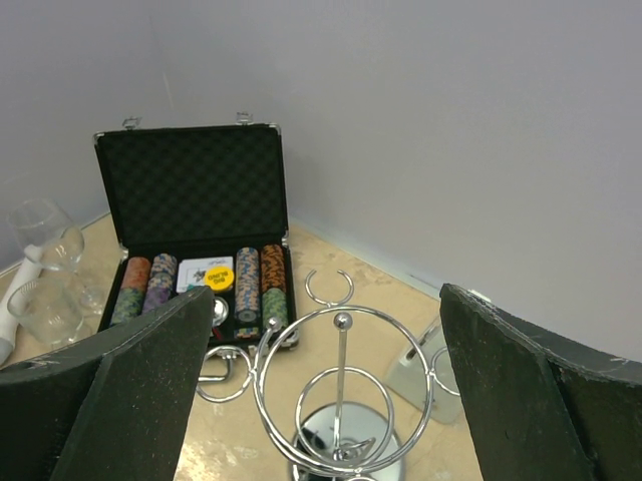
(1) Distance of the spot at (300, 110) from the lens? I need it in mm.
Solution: 687
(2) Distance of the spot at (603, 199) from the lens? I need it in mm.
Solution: 473
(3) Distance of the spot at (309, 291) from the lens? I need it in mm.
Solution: 677
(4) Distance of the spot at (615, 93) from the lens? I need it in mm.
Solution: 409
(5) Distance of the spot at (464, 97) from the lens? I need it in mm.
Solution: 505
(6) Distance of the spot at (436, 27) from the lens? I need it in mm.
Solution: 480
